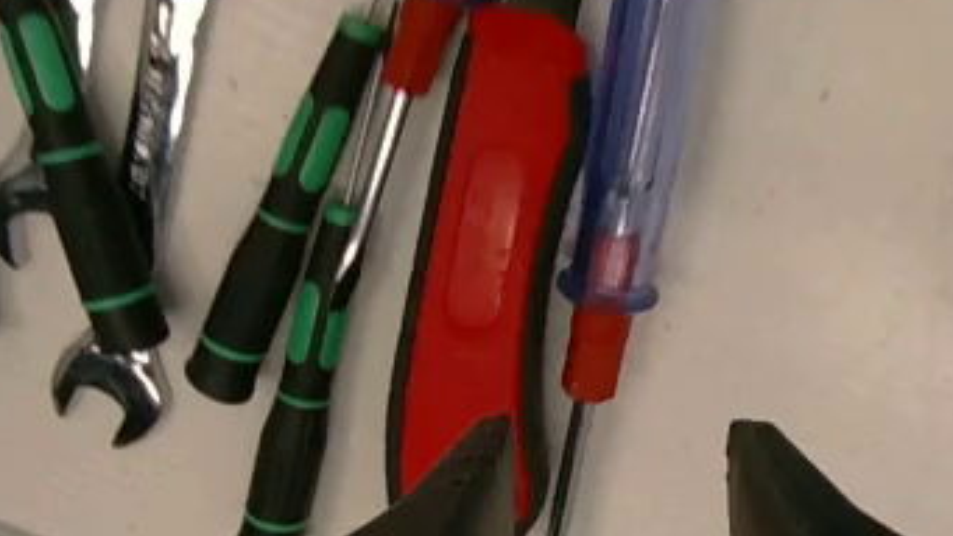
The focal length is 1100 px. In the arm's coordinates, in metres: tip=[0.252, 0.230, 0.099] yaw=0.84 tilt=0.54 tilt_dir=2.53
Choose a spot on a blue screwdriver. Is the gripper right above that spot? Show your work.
Blue screwdriver: at (641, 73)
Going straight down, the gripper lands at: (649, 246)
Error right in the image ≈ -0.001 m
Error up in the image ≈ 0.038 m
Image right, in the arm's axes = (cos(yaw), sin(yaw)) = (cos(0.84), sin(0.84)) = (0.667, 0.745)
Image up, in the arm's axes = (-sin(yaw), cos(yaw)) = (-0.745, 0.667)
Move = error right × image right + error up × image up = -0.001 × (0.667, 0.745) + 0.038 × (-0.745, 0.667) = (-0.029, 0.025) m
Target = tip + move = (0.252, 0.230) + (-0.029, 0.025) = (0.223, 0.255) m
Distance to move = √((-0.029)² + 0.025²) = 0.038 m
Lined up (within 0.02 m)? 0.038 ≥ 0.02, so no
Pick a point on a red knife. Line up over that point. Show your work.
Red knife: at (476, 202)
Going straight down, the gripper lands at: (649, 246)
Error right in the image ≈ -0.037 m
Error up in the image ≈ 0.010 m
Image right, in the arm's axes = (cos(yaw), sin(yaw)) = (cos(0.84), sin(0.84)) = (0.667, 0.745)
Image up, in the arm's axes = (-sin(yaw), cos(yaw)) = (-0.745, 0.667)
Move = error right × image right + error up × image up = -0.037 × (0.667, 0.745) + 0.010 × (-0.745, 0.667) = (-0.032, -0.021) m
Target = tip + move = (0.252, 0.230) + (-0.032, -0.021) = (0.220, 0.209) m
Distance to move = √((-0.032)² + (-0.021)²) = 0.038 m
Lined up before the move (within 0.02 m)? 0.038 ≥ 0.02, so no
